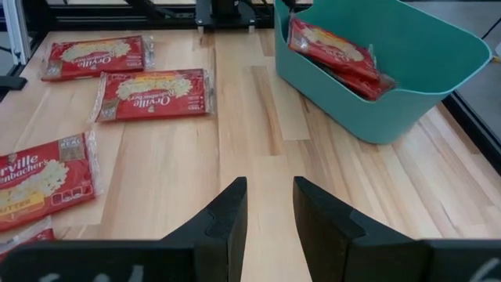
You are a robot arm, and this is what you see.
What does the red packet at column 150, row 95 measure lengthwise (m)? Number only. 0.18
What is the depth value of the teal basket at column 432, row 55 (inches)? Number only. 15
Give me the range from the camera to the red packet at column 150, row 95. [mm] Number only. 392
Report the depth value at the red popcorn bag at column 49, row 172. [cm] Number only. 30
